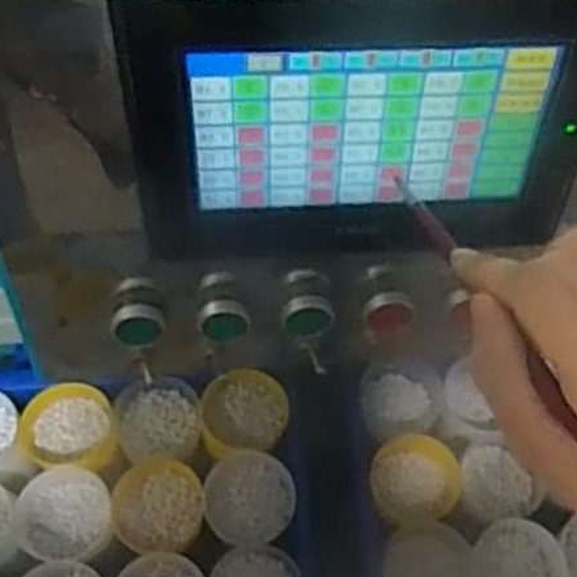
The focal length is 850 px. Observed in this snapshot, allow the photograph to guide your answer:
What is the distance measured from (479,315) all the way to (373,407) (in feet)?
1.150

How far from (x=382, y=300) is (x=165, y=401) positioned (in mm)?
240

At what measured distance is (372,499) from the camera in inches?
23.98

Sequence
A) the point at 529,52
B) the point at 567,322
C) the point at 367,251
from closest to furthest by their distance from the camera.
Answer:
1. the point at 567,322
2. the point at 529,52
3. the point at 367,251

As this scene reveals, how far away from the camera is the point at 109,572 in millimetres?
593

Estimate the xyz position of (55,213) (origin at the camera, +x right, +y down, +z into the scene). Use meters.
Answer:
(-0.241, -0.077, 0.893)

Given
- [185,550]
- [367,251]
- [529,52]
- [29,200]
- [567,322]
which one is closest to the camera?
[567,322]

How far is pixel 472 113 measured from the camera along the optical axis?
0.365 metres

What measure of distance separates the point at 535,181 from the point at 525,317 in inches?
4.90

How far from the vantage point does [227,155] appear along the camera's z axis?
1.216ft

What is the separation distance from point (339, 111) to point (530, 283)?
0.115 meters

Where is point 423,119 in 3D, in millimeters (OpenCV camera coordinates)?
(58, -73, 365)

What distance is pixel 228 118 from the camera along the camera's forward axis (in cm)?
35.6

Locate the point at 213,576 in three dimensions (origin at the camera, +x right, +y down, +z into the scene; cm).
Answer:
(-5.0, 19.3, 57.2)

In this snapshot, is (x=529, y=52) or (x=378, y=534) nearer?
(x=529, y=52)

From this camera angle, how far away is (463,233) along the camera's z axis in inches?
16.35

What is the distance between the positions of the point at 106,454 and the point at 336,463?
0.554 ft

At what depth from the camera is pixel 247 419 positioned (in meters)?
0.629

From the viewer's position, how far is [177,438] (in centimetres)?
62.5

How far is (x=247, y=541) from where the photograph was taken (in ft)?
1.929

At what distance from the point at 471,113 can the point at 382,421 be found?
12.98 inches

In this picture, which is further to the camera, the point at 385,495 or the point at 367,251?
the point at 385,495
